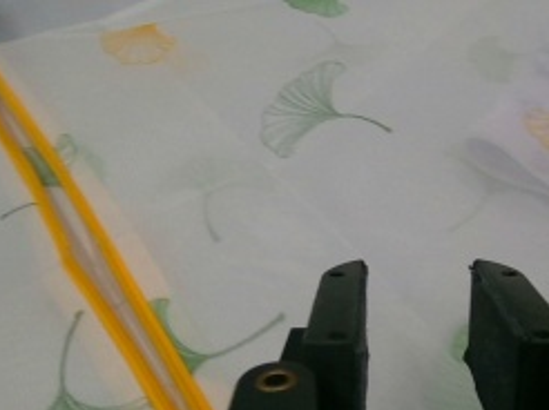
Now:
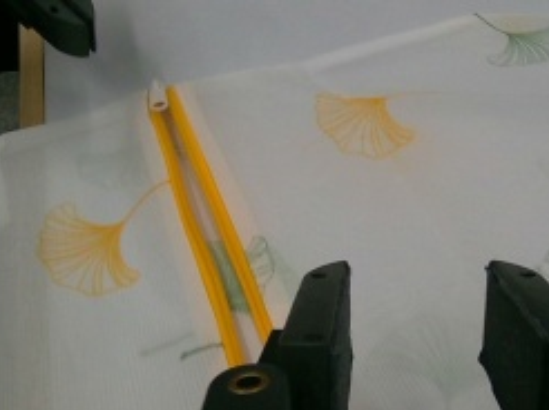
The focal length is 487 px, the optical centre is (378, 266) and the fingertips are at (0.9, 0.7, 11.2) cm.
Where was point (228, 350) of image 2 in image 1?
[42, 208]
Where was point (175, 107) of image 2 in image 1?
out of view
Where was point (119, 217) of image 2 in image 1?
out of view
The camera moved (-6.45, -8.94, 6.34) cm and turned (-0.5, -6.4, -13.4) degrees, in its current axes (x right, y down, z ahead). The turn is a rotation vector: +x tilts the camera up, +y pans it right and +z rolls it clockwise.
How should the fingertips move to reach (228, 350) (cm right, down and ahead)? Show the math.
Same point in image 1: (42, 208)
Lens distortion: small
Corrected for the turn = (42, 208) rotated by (0.5, 6.4, 13.4) degrees = (137, 142)
Shift in y = 142 - 350 = -208 px
Pixels from centre = 142 - 266 = -124 px
Depth = (focal length * move down - pixels from centre * move ahead) / shift = (487 * (-8.94) - (-124) * 6.34) / (-208) = (-4353.78 - (-786.16)) / (-208) = -3567.62 / (-208) = 17.2 cm
Right of the camera = (x - centre x) * depth / focal length = (228 - 378) * 17.2 / 487 = -5.3 cm
Down from the camera = (y - centre y) * depth / focal length = (350 - 266) * 17.2 / 487 = 3.0 cm
From the fingertips = (right, down, depth) - fingertips = (-5.3, 3.0, 17.2) - (0.9, 0.7, 11.2) = (-6.2, 2.3, 6.0) cm
Is that point where the fingertips would close? no
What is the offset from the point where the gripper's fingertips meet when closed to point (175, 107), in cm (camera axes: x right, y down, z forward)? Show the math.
Same point in image 1: out of view, so can't triangulate
Estimated depth ~ 24.3 cm
Right of the camera = (x - centre x) * depth / focal length = (175 - 378) * 24.3 / 487 = -10.1 cm
Down from the camera = (y - centre y) * depth / focal length = (107 - 266) * 24.3 / 487 = -7.9 cm
From the fingertips = (right, down, depth) - fingertips = (-10.1, -7.9, 24.3) - (0.9, 0.7, 11.2) = (-11.0, -8.6, 13.1) cm
Is that point where the fingertips would close? no
